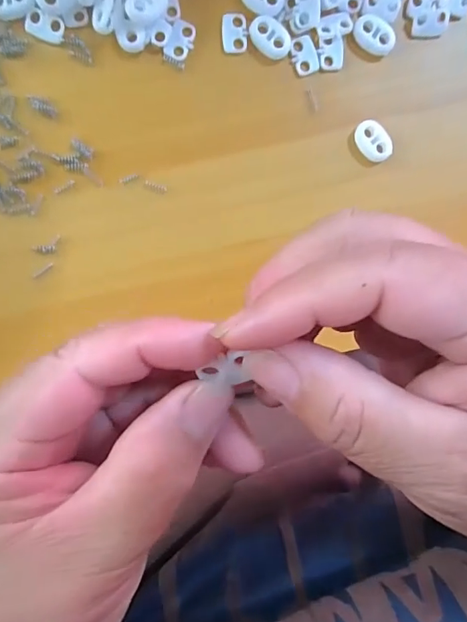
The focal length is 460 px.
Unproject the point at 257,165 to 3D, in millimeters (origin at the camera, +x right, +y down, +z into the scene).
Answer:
(12, -76, 240)

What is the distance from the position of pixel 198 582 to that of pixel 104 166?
0.654ft

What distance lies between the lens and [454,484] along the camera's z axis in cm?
10.8

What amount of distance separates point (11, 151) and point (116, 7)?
86mm

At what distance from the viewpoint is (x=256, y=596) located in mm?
183

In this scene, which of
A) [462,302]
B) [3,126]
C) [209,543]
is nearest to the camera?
[462,302]

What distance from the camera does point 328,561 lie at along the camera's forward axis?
18.9 cm

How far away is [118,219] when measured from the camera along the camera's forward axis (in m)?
0.24

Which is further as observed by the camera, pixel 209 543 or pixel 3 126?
pixel 3 126

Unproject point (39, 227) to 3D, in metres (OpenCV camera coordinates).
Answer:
(-0.100, -0.043, 0.236)

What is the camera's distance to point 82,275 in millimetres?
240

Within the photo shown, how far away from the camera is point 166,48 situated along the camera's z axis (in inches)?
9.00

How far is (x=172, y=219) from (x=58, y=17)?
0.11 metres

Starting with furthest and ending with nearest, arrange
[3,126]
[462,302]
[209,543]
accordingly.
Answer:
[3,126], [209,543], [462,302]

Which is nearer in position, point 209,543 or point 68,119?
point 209,543

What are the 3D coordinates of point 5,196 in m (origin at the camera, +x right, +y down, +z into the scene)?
(-0.116, -0.058, 0.232)

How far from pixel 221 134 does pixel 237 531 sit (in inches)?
7.49

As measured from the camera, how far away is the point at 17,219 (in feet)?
0.77

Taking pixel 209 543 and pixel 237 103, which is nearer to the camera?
pixel 209 543

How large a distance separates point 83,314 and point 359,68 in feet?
0.64

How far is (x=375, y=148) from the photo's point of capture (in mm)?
239

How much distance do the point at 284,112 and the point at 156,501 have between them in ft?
0.65

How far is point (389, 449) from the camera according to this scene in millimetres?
110
